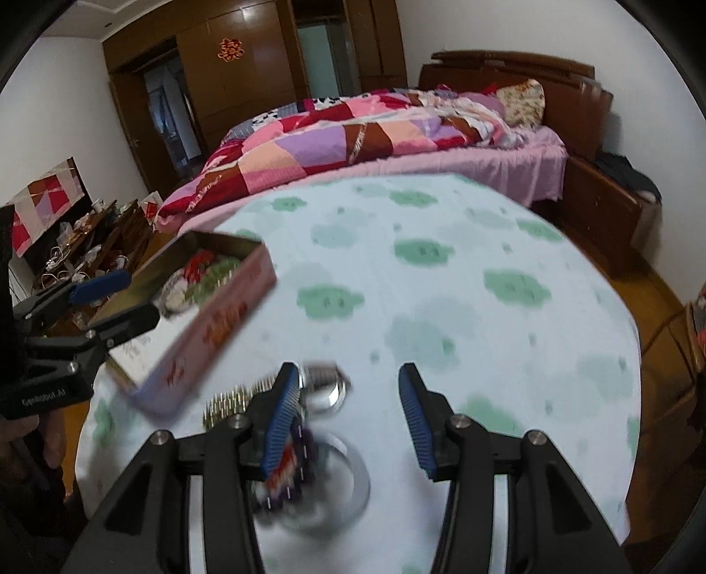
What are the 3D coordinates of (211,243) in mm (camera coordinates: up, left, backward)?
(75, 173, -317)

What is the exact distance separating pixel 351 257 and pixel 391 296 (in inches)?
2.92

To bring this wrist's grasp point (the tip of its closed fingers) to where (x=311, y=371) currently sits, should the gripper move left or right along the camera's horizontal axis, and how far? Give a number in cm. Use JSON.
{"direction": "left", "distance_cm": 2.4}

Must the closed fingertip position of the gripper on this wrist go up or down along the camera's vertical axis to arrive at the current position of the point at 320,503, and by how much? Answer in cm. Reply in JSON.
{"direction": "down", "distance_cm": 8.9}

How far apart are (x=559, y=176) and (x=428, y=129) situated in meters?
0.78

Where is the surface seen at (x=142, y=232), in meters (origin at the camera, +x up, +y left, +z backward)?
(0.597, 1.750, -1.805)

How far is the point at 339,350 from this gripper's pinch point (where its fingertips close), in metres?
0.09

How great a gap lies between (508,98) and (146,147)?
3.84m

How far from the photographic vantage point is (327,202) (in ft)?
1.27

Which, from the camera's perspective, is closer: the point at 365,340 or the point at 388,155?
the point at 365,340

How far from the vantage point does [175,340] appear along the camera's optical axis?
0.18m

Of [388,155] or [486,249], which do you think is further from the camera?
[388,155]

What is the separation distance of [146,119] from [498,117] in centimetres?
398.4

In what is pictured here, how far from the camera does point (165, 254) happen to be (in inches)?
11.41

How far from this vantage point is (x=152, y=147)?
2502mm

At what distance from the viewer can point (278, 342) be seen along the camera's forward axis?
0.757 ft

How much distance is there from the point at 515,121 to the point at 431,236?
1462mm

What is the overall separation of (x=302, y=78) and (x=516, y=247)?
314.8 centimetres

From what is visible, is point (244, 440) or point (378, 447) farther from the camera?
point (378, 447)

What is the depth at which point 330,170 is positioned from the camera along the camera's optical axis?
2.874 ft

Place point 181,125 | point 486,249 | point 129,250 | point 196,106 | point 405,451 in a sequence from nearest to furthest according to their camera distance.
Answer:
1. point 405,451
2. point 486,249
3. point 129,250
4. point 196,106
5. point 181,125

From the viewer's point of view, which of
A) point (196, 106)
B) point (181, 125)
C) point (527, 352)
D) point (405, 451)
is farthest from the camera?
point (181, 125)

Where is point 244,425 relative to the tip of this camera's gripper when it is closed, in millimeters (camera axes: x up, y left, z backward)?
(-2, 32, 55)

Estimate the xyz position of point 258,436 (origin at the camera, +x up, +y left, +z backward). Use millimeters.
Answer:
(-41, 26, -73)

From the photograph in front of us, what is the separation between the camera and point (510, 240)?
0.874ft

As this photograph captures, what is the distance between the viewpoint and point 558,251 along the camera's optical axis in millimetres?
238

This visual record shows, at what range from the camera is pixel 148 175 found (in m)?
2.47
